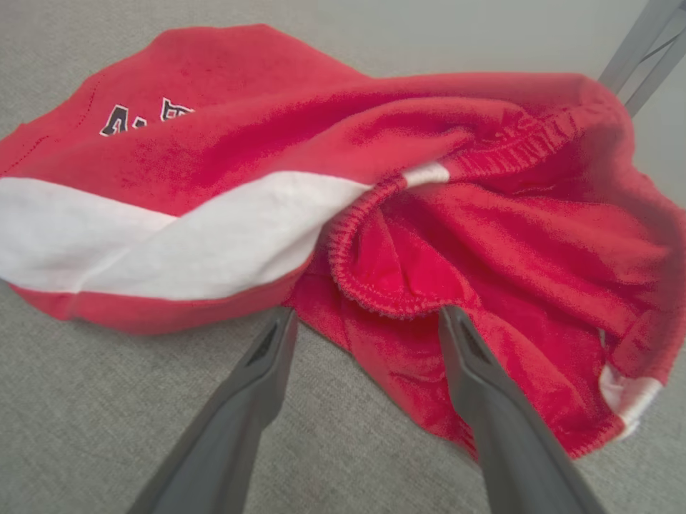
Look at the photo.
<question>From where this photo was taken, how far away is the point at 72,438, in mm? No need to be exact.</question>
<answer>113 millimeters</answer>
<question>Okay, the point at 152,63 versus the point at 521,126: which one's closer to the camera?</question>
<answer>the point at 521,126</answer>
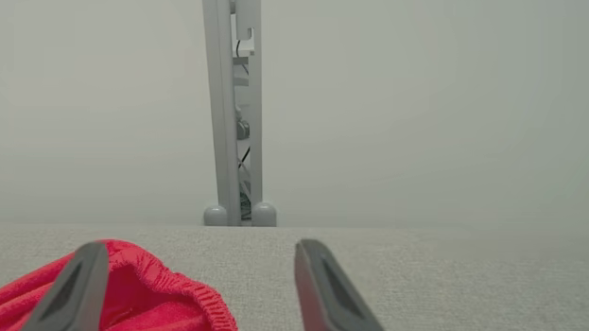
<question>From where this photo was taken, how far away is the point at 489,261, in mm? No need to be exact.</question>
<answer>394 millimeters</answer>
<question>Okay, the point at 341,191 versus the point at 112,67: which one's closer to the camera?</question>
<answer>the point at 112,67</answer>
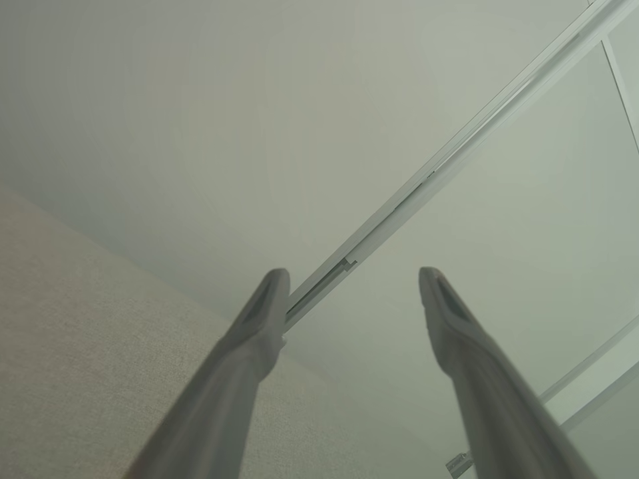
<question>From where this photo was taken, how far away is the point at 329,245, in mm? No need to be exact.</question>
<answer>739 millimeters</answer>
